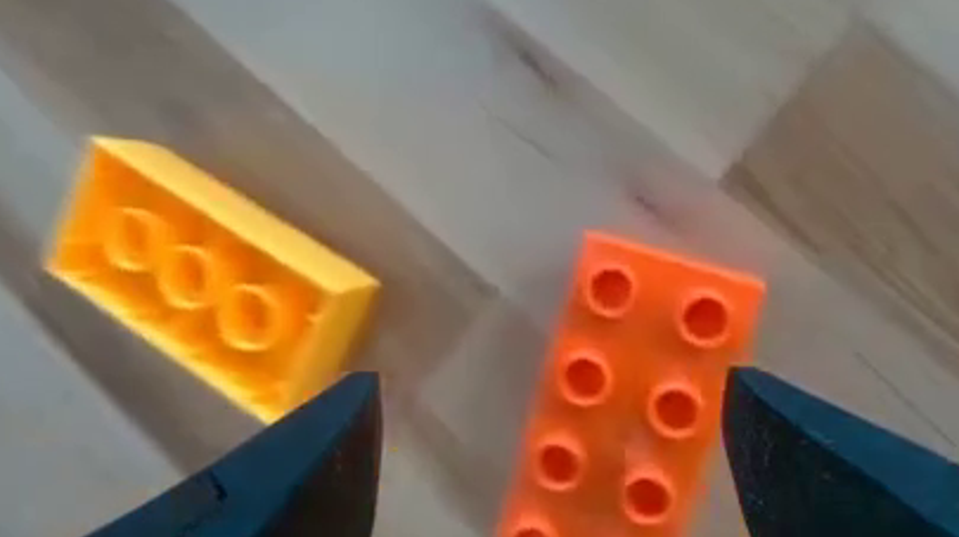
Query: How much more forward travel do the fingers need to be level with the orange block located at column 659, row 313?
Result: Close to 0.9 in.
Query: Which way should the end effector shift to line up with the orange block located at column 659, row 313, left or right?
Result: Right, judging by the image.
